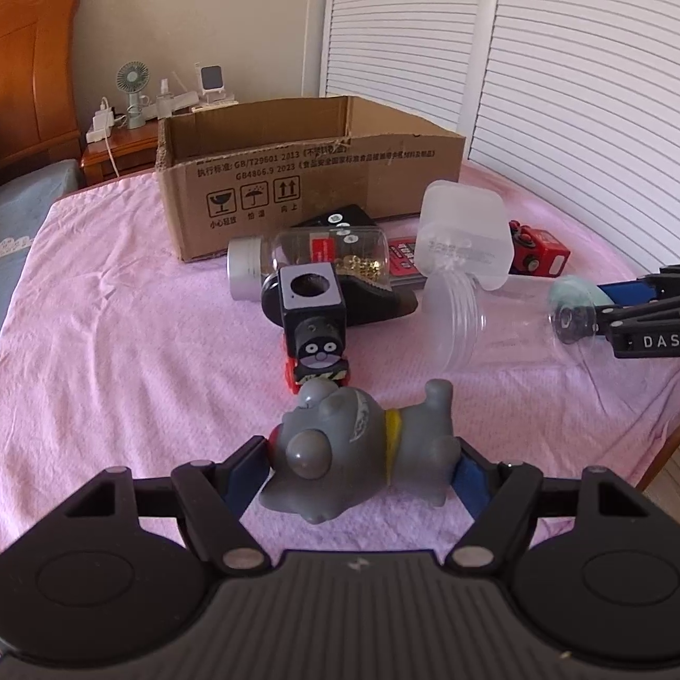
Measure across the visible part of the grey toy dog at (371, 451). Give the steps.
True size ≈ 6.2 cm
Edges: (271, 450), (460, 452)
Size in pixels = √((460 - 271)² + (452 - 450)²) = 189 px
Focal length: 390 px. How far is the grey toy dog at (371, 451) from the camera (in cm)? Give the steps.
Depth = focal length × true size / size in pixels = 390 × 6.2 / 189 = 12.8 cm
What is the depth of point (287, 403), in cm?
18.7
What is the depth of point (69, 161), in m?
0.72
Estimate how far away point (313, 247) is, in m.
0.21
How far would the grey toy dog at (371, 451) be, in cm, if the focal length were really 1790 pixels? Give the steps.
Depth = focal length × true size / size in pixels = 1790 × 6.2 / 189 = 58.7 cm
